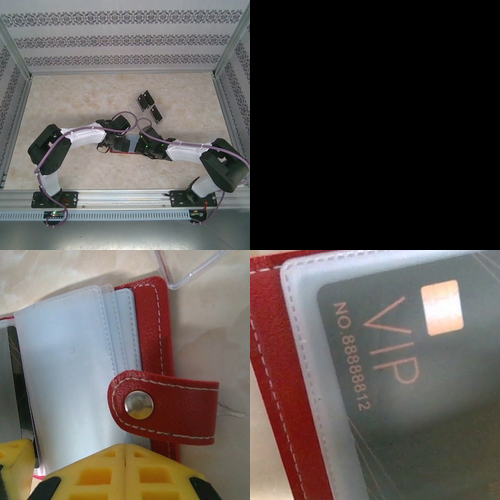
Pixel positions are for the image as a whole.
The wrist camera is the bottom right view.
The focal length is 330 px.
**Question:** Give me the range from the camera to the point at x=487, y=416.
**Answer:** Maybe 8.4 cm.

**Question:** The black card at x=464, y=435: more than 5 cm from the lens or not?
**Answer:** yes

**Question:** depth of the open card holder at x=266, y=393
**Answer:** 8.5 cm or so.

**Question:** What depth would a depth sensor at the camera report for the point at x=327, y=362?
**Answer:** It's about 8.1 cm away.

**Question:** Tell me the distance from the camera to the point at x=397, y=358.
**Answer:** Roughly 8.0 cm from the viewpoint.

**Question:** How far from the camera would you say the point at x=445, y=487 is?
**Answer:** It's about 8.9 cm away.

